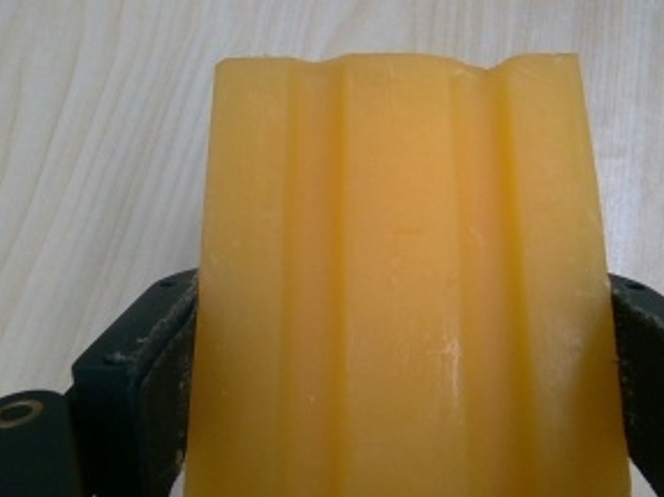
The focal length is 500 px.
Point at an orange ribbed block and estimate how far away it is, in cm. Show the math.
Pixel: (406, 421)
Edge pixels: (200, 300), (609, 300)
Apparent span = 609 − 200 = 409 px
Physical span ≈ 6.5 cm
Distance from the camera = focal length × physical span / apparent span = 500 × 6.5 / 409 = 7.9 cm
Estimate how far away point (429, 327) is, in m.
0.077
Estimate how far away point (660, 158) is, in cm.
18.2
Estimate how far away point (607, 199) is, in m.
0.179
